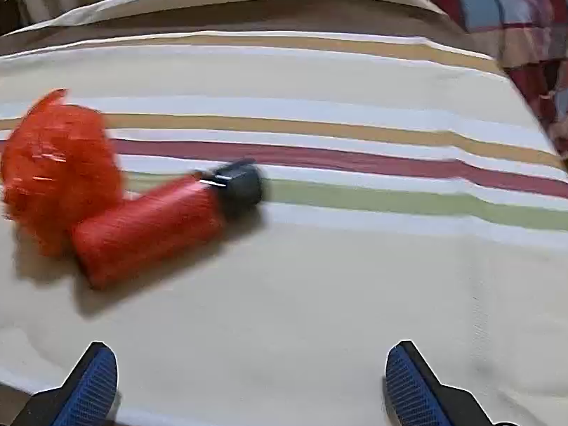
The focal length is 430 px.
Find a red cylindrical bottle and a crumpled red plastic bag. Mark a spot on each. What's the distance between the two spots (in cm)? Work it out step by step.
Red cylindrical bottle: pixel (147, 231), depth: about 13.7 cm
Crumpled red plastic bag: pixel (58, 166), depth: about 13.6 cm
Offset in the image plane: about 3.9 cm
Depth offset = 13.7 - 13.6 = 0.1 cm
Total distance = sqrt(offset in the image plane^2 + depth offset^2) = sqrt(3.9^2 + 0.1^2) = 3.9 cm
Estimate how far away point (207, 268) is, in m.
0.147
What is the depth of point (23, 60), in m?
0.276
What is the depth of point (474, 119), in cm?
19.0
